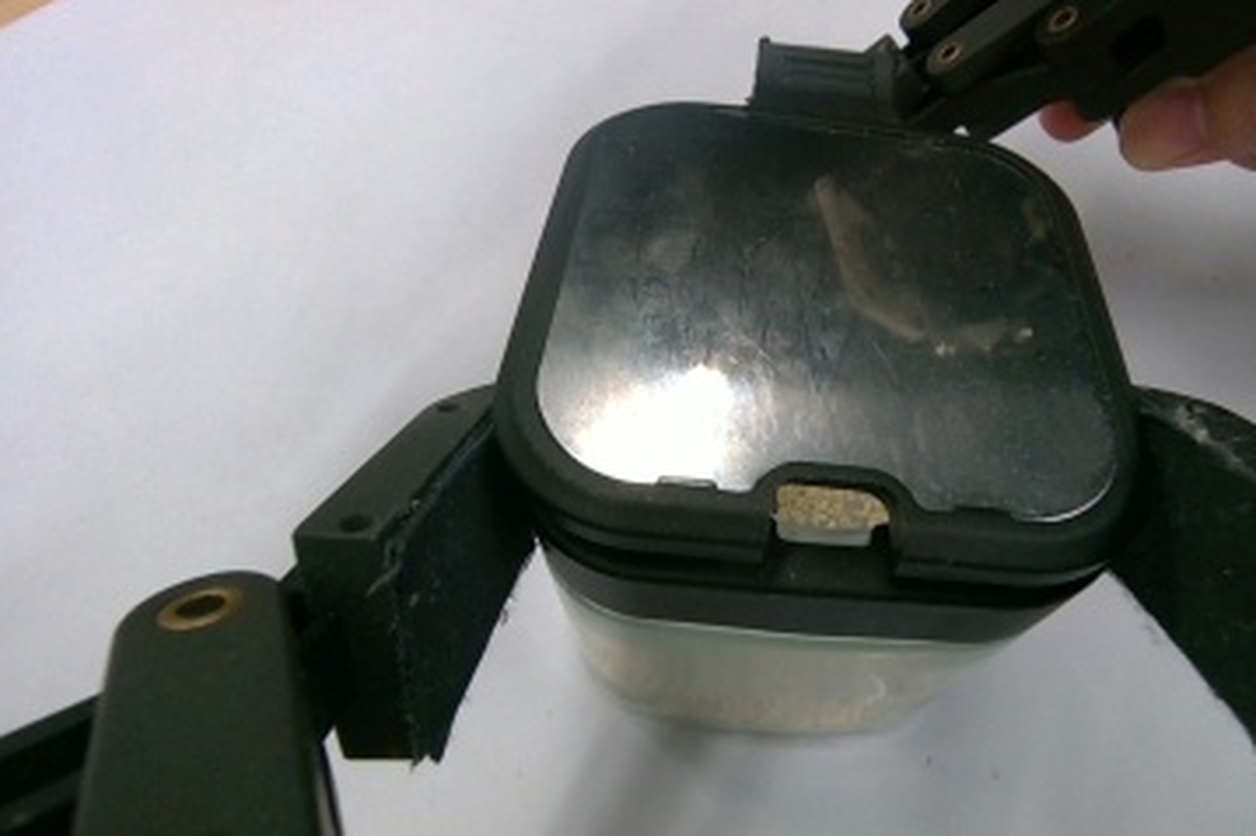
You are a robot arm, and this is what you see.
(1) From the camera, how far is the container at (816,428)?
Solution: That's 3.2 inches.
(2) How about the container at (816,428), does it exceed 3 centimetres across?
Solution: yep
